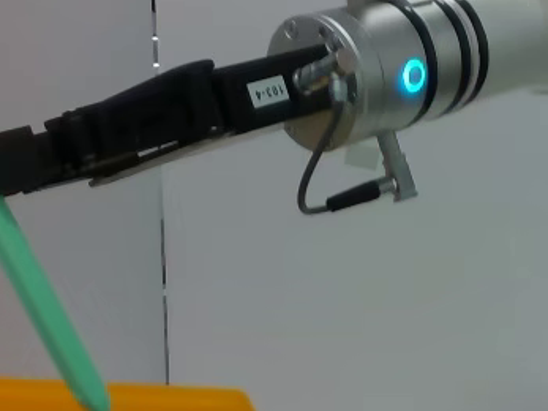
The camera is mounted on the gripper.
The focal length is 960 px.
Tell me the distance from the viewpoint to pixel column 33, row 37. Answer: 76.5 centimetres
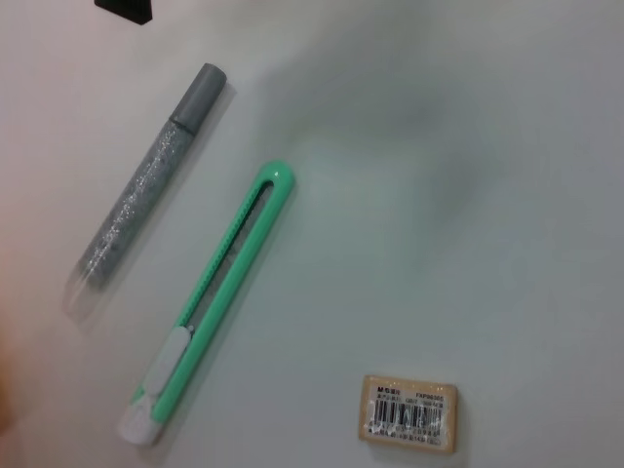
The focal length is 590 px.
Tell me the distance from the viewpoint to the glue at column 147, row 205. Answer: 27.7 centimetres
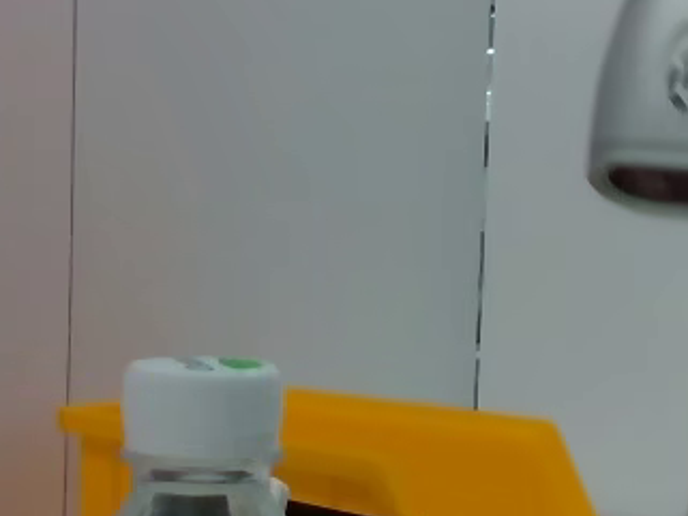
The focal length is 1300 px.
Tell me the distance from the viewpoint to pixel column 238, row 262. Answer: 78.8 centimetres
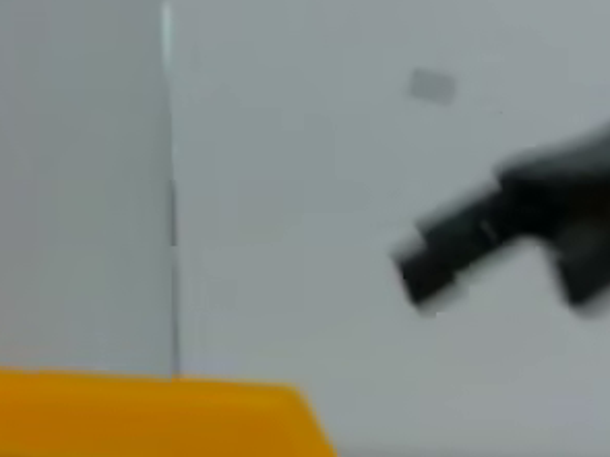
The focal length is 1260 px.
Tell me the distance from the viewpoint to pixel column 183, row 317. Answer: 96.3 centimetres
